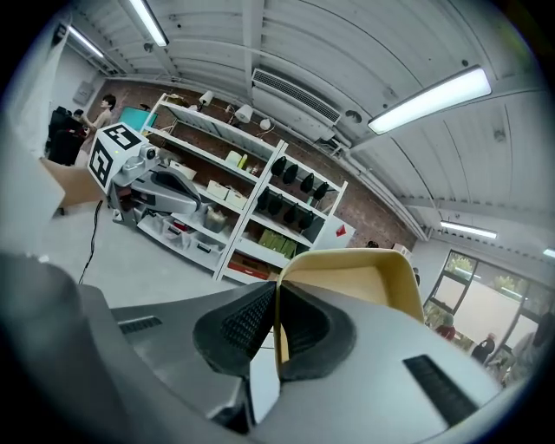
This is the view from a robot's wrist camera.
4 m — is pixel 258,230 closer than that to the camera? yep
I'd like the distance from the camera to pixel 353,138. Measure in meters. 1.91 m
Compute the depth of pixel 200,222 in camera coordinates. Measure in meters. 1.58 m
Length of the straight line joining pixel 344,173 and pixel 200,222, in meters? 2.68 m
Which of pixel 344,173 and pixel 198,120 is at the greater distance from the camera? pixel 344,173
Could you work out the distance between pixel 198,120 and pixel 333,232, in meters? 2.62 m
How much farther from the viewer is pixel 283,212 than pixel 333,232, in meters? 0.44 m
